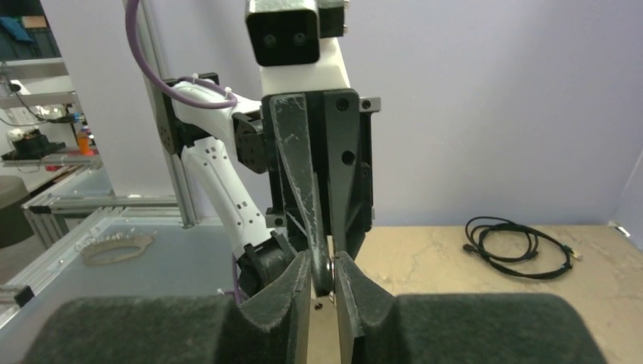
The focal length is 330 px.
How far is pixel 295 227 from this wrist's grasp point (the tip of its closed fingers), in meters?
0.07

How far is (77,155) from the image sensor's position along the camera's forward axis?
4.327 ft

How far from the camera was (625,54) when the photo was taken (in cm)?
63.1

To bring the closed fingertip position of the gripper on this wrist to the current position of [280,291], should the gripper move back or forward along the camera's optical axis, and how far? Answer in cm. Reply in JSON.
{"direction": "back", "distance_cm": 5.4}

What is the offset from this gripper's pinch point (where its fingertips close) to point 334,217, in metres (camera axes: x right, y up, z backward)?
(0.005, 0.009, -0.031)

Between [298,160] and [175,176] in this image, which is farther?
[175,176]

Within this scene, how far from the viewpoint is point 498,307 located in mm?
34

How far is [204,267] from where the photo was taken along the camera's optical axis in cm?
68.3

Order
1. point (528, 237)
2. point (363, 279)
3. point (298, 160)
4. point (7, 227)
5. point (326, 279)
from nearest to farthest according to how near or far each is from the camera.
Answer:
point (363, 279) → point (326, 279) → point (298, 160) → point (528, 237) → point (7, 227)

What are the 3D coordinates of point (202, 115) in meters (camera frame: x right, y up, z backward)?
(-0.167, 0.094, -0.437)

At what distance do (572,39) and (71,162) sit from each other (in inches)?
63.90

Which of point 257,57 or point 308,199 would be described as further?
point 257,57

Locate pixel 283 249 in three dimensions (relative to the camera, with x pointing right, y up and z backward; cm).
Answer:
(-6.7, -9.7, -50.4)

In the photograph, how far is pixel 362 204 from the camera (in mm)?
217

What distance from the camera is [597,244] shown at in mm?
711

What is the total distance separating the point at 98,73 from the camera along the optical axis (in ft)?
2.56

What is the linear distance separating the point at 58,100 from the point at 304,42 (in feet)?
3.79

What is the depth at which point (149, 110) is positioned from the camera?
0.81 meters

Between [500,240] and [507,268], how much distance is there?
3.69 inches

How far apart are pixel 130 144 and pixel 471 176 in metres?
0.87

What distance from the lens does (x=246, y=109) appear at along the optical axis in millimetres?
387

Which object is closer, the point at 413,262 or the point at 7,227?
the point at 413,262

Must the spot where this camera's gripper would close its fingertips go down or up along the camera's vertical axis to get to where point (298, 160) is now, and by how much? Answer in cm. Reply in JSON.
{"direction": "up", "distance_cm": 4.1}

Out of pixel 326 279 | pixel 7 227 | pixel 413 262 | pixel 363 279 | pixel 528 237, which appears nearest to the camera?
pixel 363 279

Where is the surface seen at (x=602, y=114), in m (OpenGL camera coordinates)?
(0.579, 0.151, -0.685)

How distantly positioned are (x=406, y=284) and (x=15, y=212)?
251.3cm

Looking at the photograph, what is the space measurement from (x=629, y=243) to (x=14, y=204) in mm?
2916
